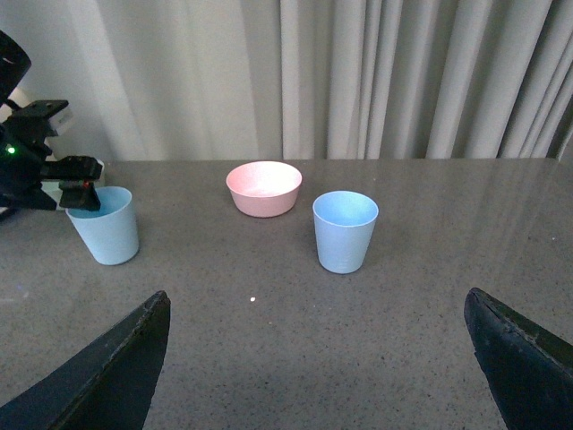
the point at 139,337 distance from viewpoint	80 millimeters
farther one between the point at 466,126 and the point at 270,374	The point at 466,126
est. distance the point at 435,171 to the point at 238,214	389 millimeters
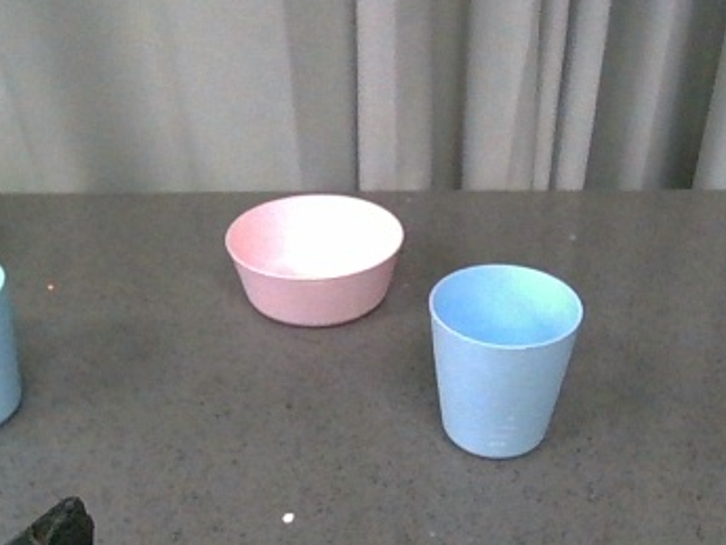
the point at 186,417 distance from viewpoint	471 millimeters
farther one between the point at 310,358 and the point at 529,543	The point at 310,358
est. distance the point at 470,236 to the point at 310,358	201 millimeters
